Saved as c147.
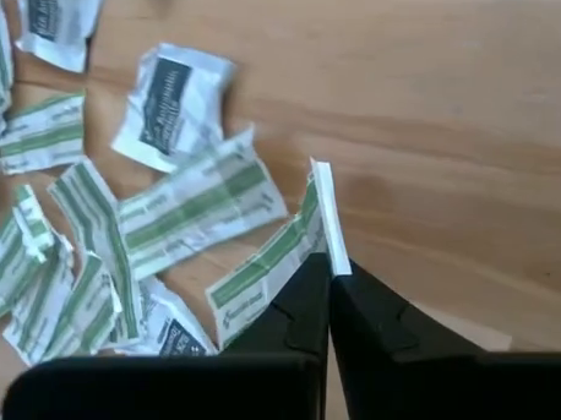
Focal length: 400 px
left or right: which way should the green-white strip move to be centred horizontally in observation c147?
Right
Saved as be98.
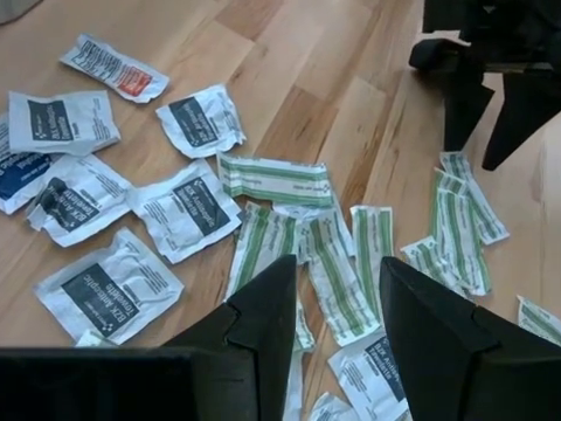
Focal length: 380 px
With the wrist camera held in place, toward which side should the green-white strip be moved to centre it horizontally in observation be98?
Left
